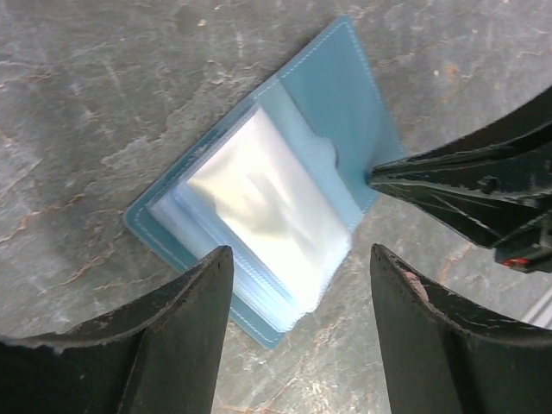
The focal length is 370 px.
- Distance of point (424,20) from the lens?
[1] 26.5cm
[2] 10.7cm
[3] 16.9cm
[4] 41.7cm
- [1] 26.5cm
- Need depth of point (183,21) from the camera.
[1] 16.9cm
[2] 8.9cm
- [1] 16.9cm
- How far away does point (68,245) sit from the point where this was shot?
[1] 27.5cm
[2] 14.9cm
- [2] 14.9cm
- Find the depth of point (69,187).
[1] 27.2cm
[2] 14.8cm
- [2] 14.8cm
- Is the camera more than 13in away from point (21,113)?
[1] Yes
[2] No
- [2] No
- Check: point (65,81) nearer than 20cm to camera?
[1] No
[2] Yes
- [2] Yes
